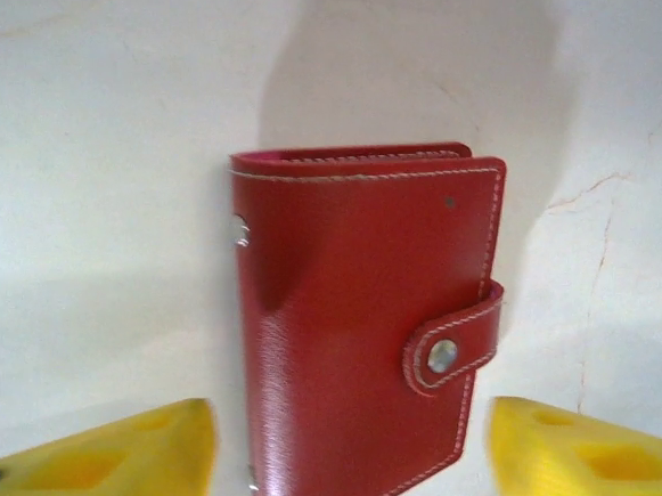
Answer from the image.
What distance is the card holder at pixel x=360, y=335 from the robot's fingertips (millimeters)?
23 mm.
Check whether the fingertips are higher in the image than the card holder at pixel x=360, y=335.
No.
